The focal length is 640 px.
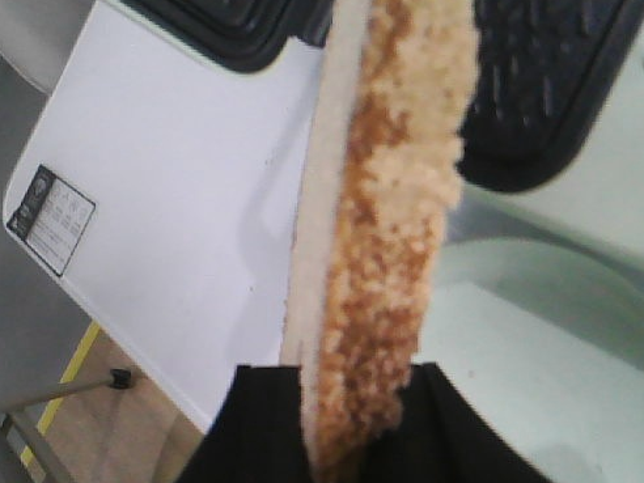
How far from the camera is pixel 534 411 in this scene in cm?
28.0

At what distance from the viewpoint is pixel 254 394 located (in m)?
0.106

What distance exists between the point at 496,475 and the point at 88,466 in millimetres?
1866

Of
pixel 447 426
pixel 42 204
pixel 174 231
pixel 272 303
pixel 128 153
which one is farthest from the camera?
pixel 42 204

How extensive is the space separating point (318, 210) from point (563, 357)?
0.685 ft

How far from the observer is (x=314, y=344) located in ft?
0.319

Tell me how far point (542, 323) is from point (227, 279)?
0.215m

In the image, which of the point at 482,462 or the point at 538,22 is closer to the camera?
the point at 482,462

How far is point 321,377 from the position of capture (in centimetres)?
9.2

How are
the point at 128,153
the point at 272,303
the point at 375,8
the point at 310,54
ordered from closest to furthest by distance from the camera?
the point at 375,8, the point at 272,303, the point at 310,54, the point at 128,153

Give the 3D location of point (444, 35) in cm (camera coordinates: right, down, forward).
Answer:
(1.5, -2.4, 7.7)

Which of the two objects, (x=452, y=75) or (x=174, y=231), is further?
(x=174, y=231)

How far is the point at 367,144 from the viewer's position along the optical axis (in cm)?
7.9

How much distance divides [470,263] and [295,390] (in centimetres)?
21.8

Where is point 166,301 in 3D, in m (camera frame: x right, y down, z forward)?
(-0.110, 0.043, 0.460)

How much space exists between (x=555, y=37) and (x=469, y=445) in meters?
0.224

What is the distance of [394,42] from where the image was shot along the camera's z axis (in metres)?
0.076

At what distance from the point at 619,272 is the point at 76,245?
1.430ft

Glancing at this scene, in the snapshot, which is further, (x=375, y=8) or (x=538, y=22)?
(x=538, y=22)

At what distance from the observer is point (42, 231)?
0.594m

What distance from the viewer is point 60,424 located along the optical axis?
186.9 cm

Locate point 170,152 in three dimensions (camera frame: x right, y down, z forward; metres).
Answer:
(-0.119, -0.070, 0.510)

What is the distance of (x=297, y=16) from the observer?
331 millimetres
